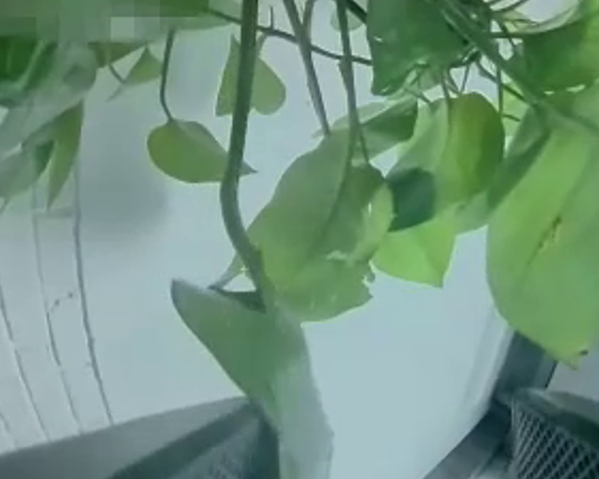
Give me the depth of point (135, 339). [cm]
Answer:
Around 54.6 cm.
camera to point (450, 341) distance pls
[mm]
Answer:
Around 1284 mm.
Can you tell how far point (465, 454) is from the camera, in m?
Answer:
Around 1.796 m.
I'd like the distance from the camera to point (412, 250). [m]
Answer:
Around 0.251 m.
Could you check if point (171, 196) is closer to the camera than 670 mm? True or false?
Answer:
True.
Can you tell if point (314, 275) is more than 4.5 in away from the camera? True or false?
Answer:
True.
